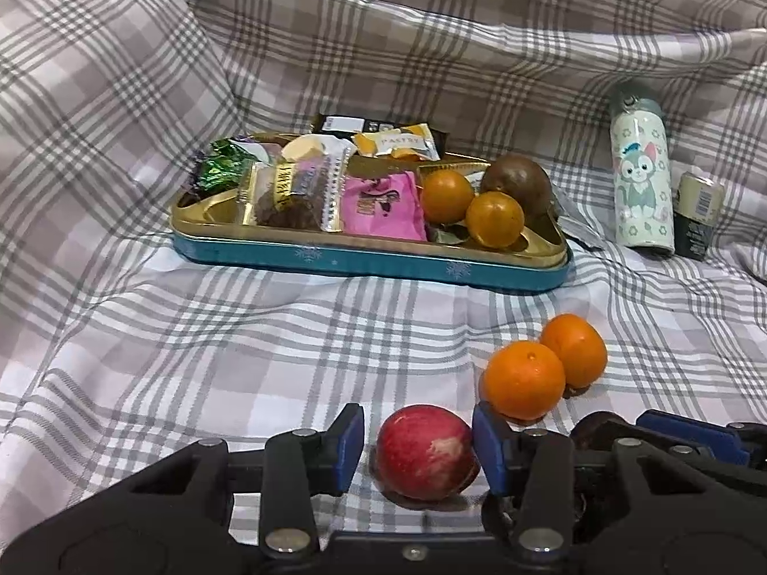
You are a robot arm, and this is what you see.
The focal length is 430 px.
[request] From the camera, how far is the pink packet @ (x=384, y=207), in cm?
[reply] The camera is 29.5 centimeters from the pink packet @ (x=384, y=207).
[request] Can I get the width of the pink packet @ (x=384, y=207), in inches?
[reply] I'd put it at 2.2 inches.
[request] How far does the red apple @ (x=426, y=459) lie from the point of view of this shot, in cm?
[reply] The depth is 14.7 centimeters.
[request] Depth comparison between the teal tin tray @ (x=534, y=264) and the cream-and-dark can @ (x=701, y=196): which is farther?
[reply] the cream-and-dark can
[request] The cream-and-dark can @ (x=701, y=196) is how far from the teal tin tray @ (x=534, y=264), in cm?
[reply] I'd say 26.0 centimeters.
